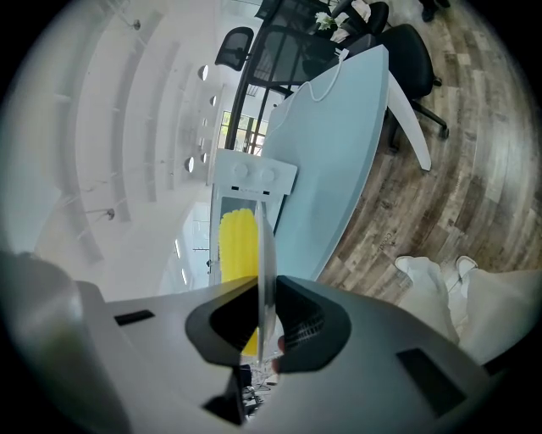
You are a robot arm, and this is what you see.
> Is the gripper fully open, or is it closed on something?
Closed on something
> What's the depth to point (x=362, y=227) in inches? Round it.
About 34 inches.
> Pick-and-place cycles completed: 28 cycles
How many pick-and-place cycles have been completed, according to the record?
28 cycles
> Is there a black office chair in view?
Yes
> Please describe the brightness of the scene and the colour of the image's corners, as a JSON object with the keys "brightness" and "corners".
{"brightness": "bright", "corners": "black"}
